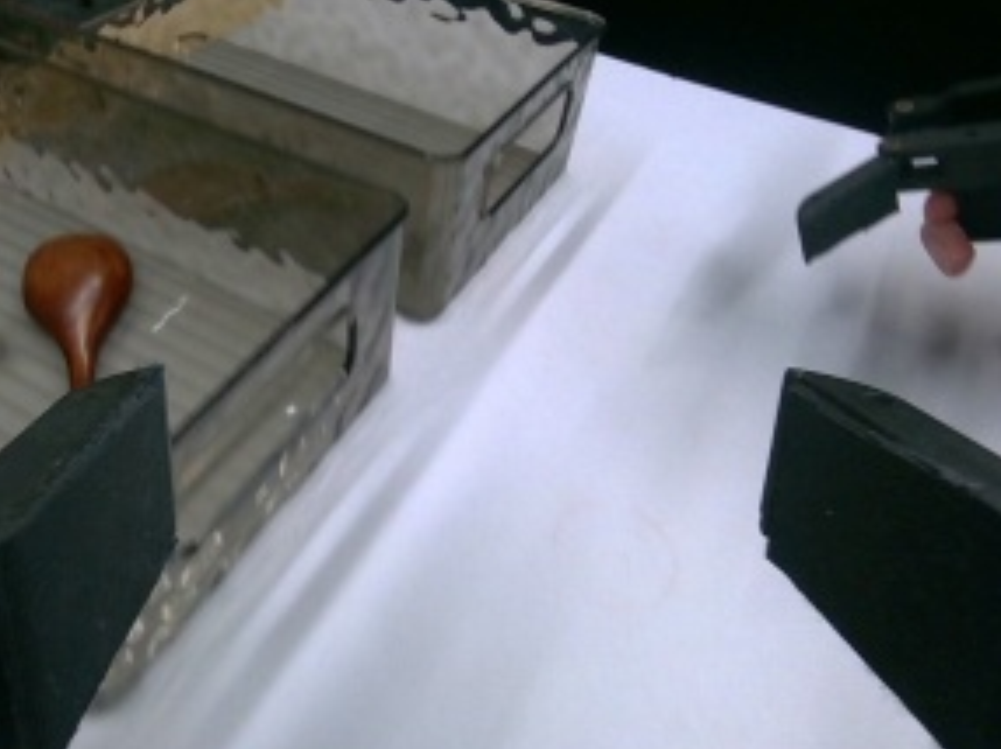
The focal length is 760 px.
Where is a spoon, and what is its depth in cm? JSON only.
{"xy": [78, 299], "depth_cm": 28.4}
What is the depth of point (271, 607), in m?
0.23
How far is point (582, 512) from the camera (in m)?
0.26
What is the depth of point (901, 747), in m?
0.21
